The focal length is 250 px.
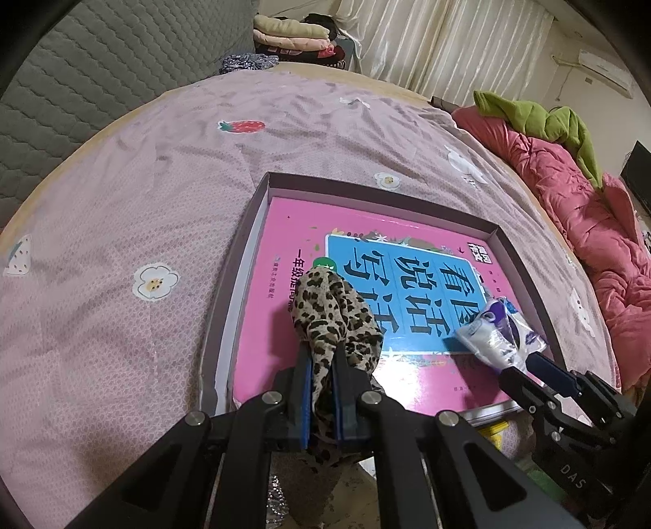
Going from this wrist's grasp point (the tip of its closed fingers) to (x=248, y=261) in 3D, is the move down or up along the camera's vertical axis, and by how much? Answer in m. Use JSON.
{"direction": "up", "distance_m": 0.052}

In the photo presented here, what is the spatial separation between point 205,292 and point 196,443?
12.8 cm

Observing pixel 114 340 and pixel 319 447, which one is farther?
pixel 114 340

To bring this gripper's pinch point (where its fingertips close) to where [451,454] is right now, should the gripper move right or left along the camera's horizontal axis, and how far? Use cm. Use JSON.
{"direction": "right", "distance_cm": 3.5}

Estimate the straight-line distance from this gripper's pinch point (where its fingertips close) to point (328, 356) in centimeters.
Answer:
2.2

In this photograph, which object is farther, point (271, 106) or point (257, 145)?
point (271, 106)

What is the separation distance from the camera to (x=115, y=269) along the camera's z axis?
0.148 meters

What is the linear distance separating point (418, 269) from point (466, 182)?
27.7cm

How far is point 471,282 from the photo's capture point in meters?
0.232

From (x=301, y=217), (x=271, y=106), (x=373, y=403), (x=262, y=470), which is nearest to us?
(x=262, y=470)

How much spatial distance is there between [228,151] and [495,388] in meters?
0.389

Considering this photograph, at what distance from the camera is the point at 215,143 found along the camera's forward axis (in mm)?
281

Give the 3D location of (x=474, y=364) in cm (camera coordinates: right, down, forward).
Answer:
(12.5, 6.6, 17.2)

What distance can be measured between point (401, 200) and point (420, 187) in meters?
0.079

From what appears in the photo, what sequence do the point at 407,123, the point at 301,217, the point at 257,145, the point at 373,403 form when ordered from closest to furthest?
the point at 373,403, the point at 301,217, the point at 257,145, the point at 407,123

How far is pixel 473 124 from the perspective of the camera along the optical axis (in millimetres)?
694

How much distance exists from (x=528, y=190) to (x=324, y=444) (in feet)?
3.043

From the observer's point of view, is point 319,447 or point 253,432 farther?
point 319,447

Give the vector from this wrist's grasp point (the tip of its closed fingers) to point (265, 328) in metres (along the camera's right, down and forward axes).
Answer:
(-0.038, -0.005, 0.030)

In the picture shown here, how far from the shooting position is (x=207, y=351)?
0.391ft

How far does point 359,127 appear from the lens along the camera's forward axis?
0.398 metres

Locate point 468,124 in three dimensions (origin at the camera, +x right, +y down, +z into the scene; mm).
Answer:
(576, -632, 709)

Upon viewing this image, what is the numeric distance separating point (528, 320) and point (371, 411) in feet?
0.838

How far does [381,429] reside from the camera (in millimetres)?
64

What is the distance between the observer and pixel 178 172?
23.1cm

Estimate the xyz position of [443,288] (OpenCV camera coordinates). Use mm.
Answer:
(113, 4, 217)

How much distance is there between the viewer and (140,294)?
14.7 centimetres
